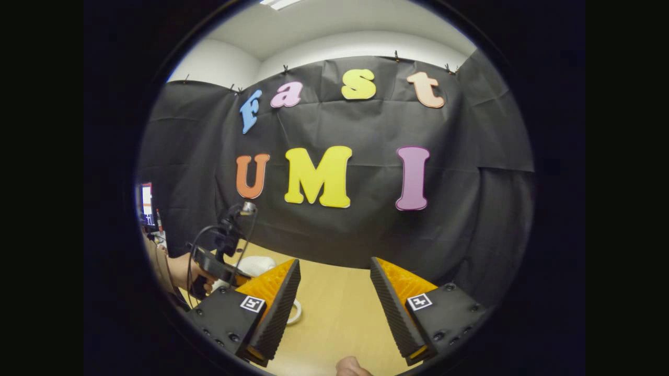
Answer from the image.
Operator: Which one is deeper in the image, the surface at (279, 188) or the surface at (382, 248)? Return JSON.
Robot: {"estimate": "surface at (279, 188)"}
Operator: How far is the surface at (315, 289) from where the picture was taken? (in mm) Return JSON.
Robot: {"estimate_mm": 657}
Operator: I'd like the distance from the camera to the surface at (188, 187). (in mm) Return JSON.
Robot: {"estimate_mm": 904}
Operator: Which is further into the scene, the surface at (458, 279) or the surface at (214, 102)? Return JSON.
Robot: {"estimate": "surface at (214, 102)"}
